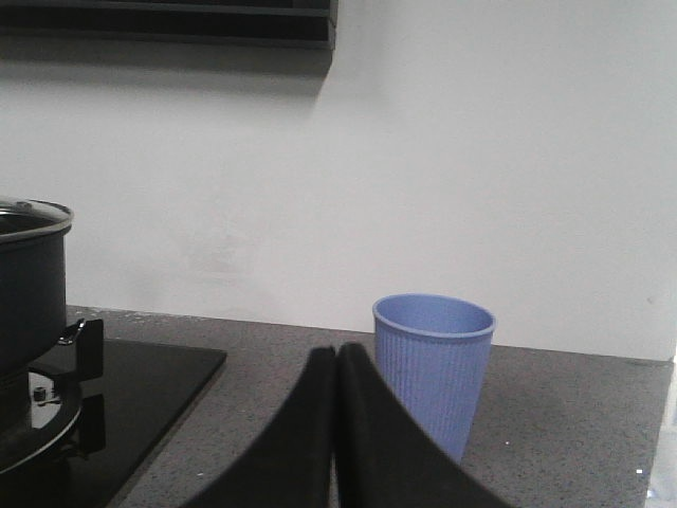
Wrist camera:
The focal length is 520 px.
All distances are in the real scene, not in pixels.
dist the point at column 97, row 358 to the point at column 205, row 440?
They're about 116 mm apart.
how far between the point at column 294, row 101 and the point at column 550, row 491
Close to 420 mm.
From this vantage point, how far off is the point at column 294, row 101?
The camera is 556 mm from the point at column 294, row 101.
